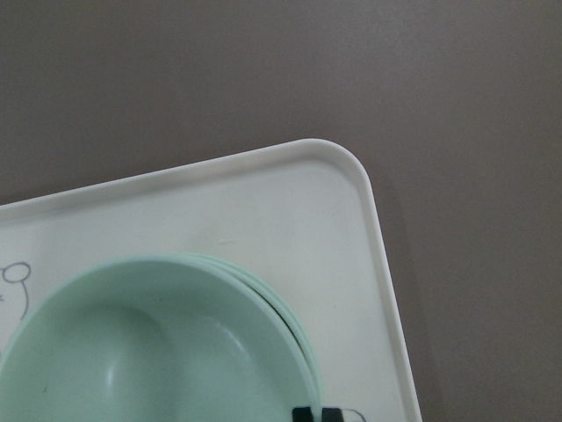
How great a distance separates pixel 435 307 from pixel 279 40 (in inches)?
7.27

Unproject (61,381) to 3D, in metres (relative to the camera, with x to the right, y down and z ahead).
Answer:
(-0.112, 0.087, 0.205)

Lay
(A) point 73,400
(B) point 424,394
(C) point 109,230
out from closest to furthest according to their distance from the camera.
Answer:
(A) point 73,400 < (B) point 424,394 < (C) point 109,230

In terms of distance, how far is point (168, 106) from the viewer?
0.835 ft

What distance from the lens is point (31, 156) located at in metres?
0.261

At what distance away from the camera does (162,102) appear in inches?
10.05

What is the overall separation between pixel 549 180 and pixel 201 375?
0.224 m

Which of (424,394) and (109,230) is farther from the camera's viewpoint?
(109,230)

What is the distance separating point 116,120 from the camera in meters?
0.257

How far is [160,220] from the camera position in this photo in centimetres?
25.0

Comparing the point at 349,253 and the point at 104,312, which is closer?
the point at 104,312

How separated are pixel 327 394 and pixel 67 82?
0.827 feet

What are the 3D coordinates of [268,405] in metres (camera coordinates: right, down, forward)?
(-0.007, 0.103, 0.214)

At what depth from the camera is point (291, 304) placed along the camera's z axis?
238 mm

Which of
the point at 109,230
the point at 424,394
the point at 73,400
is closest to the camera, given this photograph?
the point at 73,400

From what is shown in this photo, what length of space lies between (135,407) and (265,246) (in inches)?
4.39

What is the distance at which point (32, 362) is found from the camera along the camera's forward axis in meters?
0.199

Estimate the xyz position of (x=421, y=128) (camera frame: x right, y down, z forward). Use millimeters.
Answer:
(83, -48, 240)

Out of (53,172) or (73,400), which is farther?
(53,172)

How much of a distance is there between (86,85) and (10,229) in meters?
0.104

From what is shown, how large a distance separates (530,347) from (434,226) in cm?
8.6

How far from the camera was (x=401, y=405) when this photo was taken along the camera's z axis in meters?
0.230

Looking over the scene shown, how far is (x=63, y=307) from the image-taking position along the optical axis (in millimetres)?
205
